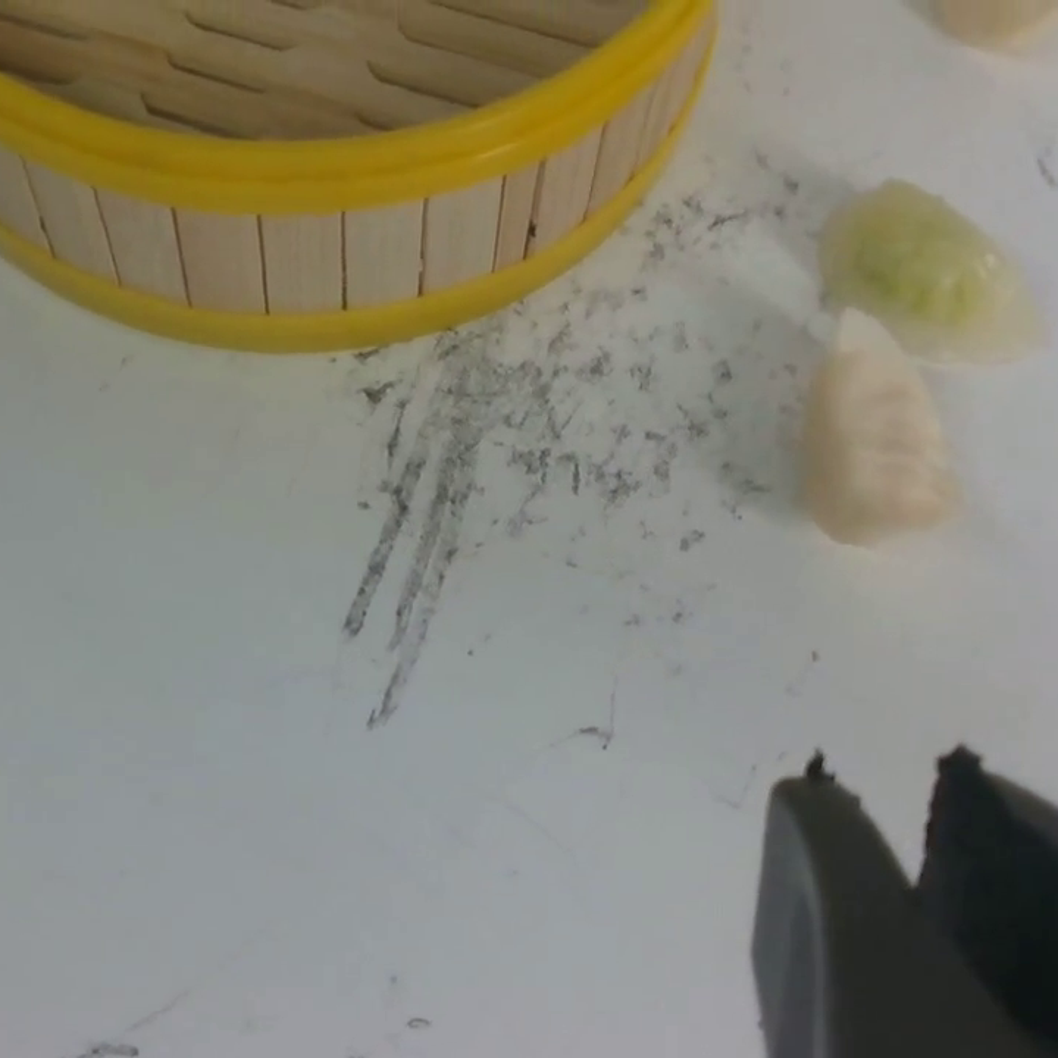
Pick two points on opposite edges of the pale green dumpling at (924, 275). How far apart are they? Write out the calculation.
Physical size ≈ 6.0 cm
Opposite edges: (832, 216), (1035, 347)
Size in pixels = √((1035 - 832)² + (347 - 216)²) = 242 px
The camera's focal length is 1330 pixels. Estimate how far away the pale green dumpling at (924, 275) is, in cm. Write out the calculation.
Distance = focal length × physical size / size in pixels = 1330 × 6.0 / 242 = 33.0 cm
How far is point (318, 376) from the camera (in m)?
0.34
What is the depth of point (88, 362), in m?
0.34
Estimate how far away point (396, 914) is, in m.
0.28
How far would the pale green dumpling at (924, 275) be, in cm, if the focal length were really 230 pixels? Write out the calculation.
Distance = focal length × physical size / size in pixels = 230 × 6.0 / 242 = 5.7 cm
